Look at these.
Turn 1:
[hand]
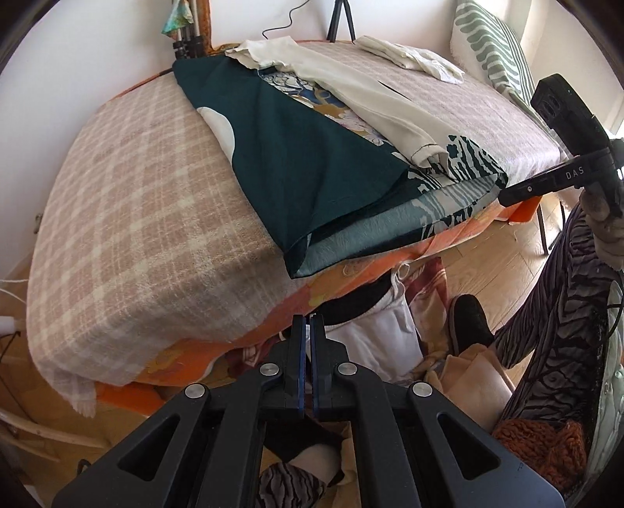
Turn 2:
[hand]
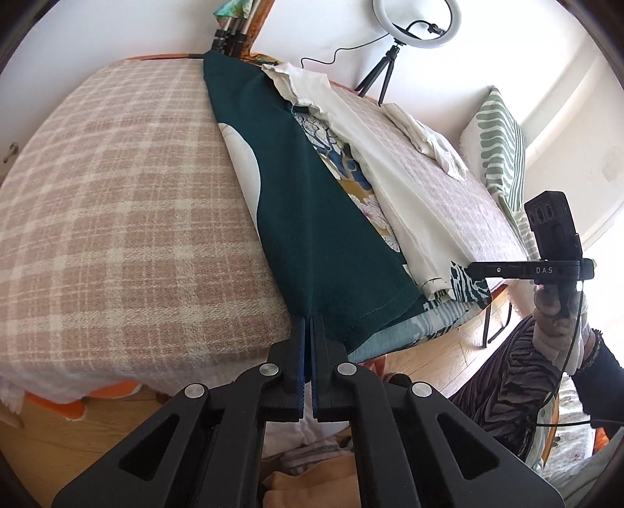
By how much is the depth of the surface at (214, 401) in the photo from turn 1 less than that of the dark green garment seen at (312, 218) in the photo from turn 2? 11.3cm
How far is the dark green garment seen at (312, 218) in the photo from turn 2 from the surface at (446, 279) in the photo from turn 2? 14.8cm
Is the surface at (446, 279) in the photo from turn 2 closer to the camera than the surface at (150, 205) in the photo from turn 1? no
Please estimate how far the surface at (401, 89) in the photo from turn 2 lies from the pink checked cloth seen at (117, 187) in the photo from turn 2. 85.2cm
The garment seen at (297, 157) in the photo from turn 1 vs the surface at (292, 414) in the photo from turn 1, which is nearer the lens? the surface at (292, 414) in the photo from turn 1
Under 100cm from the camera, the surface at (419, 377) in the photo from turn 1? yes
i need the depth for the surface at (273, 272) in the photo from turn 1 16.3cm
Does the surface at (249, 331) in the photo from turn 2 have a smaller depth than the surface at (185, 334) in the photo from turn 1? yes
